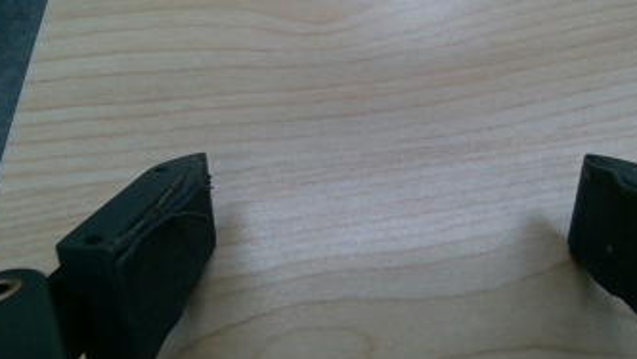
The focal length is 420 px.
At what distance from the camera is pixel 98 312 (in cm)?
6.4

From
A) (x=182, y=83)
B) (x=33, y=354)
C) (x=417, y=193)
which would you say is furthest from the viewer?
(x=182, y=83)

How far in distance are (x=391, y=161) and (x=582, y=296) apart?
0.179 feet

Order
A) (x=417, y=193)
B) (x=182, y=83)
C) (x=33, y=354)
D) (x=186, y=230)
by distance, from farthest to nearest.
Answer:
(x=182, y=83)
(x=417, y=193)
(x=186, y=230)
(x=33, y=354)

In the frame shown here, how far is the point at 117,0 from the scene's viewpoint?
0.461ft

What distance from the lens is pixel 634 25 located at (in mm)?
120

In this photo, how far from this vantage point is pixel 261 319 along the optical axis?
95 mm

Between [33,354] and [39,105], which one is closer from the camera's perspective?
[33,354]

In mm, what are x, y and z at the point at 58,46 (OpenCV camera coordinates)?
(-80, -41, 134)

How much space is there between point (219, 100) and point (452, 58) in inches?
2.74

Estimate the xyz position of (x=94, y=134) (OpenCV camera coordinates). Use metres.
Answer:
(-0.062, -0.013, 0.119)

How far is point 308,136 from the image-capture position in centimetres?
11.3

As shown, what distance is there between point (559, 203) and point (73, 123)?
5.22 inches

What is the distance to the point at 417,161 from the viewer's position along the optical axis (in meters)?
0.107

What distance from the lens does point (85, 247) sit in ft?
0.199

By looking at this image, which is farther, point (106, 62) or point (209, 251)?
point (106, 62)

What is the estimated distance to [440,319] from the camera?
3.60 inches

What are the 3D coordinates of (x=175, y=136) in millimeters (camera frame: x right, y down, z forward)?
(-39, -12, 117)

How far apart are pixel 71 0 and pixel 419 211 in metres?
0.132

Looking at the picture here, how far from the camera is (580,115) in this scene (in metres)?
0.109

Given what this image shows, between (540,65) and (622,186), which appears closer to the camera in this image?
(622,186)

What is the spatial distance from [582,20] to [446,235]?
86mm
